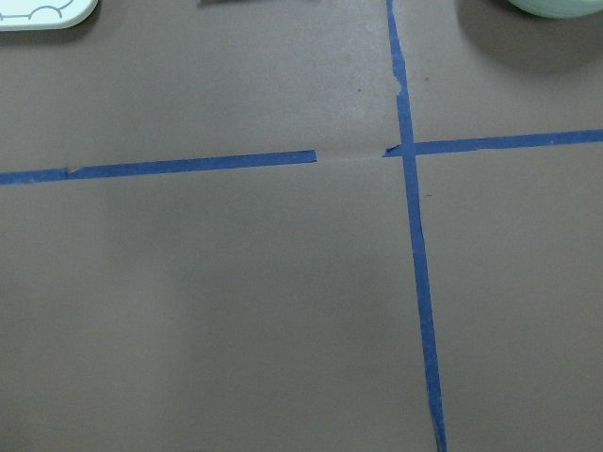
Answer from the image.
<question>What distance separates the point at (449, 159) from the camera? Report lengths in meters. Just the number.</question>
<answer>0.338</answer>
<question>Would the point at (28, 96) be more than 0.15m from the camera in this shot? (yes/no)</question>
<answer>Yes.</answer>
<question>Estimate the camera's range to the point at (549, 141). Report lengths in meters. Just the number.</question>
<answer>0.340</answer>
